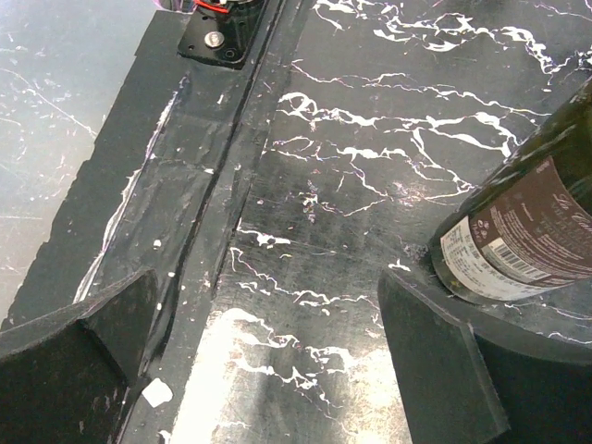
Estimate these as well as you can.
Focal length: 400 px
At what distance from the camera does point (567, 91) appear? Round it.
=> 37 cm
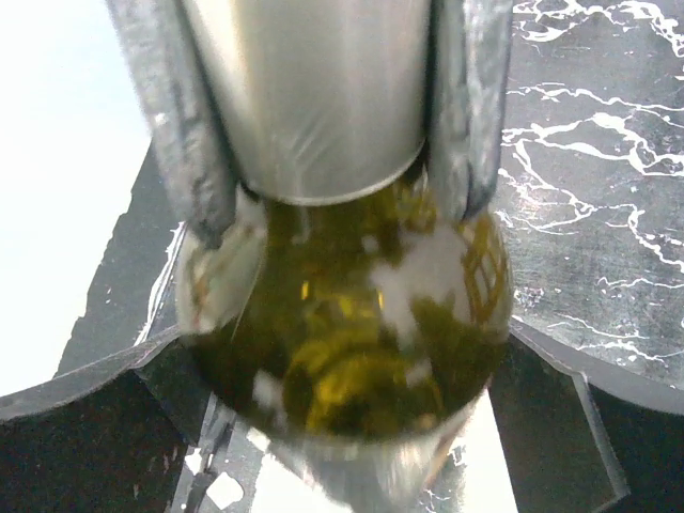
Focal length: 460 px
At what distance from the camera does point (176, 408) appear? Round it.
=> 11 cm
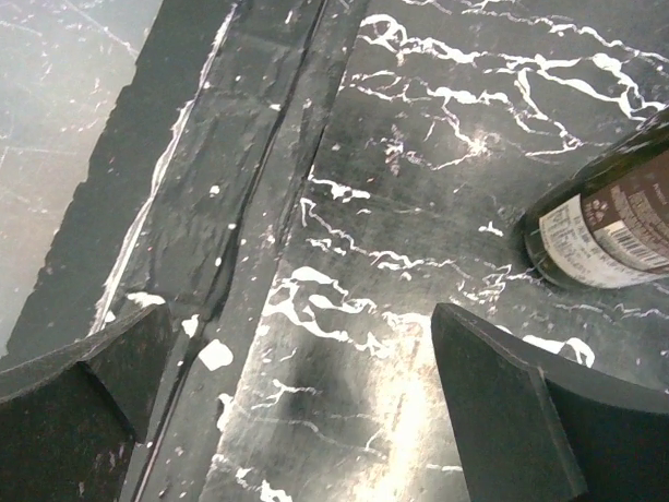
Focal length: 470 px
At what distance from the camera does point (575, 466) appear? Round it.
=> 7 cm
